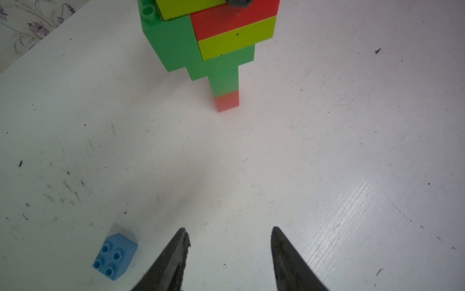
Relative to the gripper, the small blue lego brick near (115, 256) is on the left.
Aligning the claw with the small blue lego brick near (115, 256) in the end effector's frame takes 5.1 inches left and 3.9 inches down.
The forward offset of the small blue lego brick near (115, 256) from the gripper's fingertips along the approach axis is 1.9 inches.
